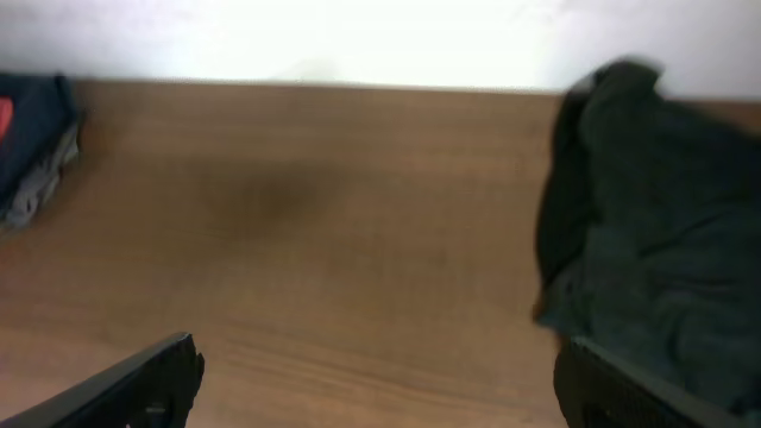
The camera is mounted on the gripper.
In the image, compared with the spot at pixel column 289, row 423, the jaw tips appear higher.
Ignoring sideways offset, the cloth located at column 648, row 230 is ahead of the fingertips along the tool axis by 0.306 metres.
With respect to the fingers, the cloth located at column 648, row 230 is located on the right.
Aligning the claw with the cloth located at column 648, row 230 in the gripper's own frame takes 0.297 metres to the right and 0.121 metres down.
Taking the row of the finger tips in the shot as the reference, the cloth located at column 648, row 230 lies above it.
